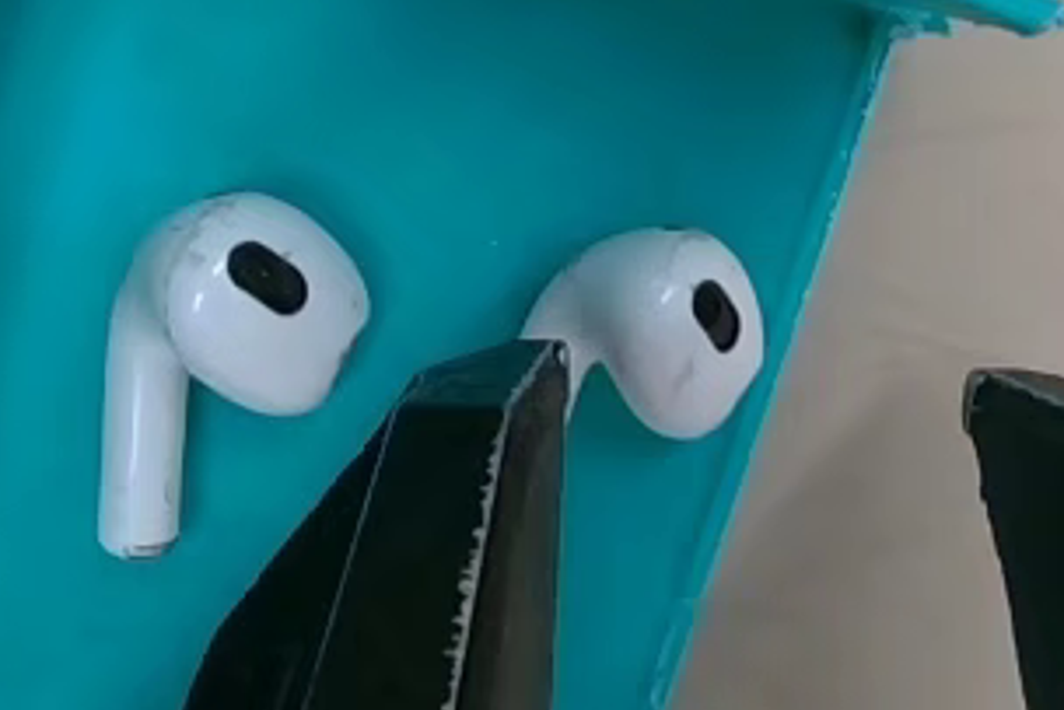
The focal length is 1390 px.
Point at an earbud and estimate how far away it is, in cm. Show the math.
Position in the image: (246, 302)
Edge pixels: (101, 444), (324, 232)
Size in pixels = √((324 − 101)² + (444 − 232)²) = 308 px
Actual size ≈ 2.4 cm
Depth = focal length × actual size / size in pixels = 1390 × 2.4 / 308 = 10.8 cm
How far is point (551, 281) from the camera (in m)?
0.114
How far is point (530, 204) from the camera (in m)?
0.113
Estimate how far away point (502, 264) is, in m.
0.114
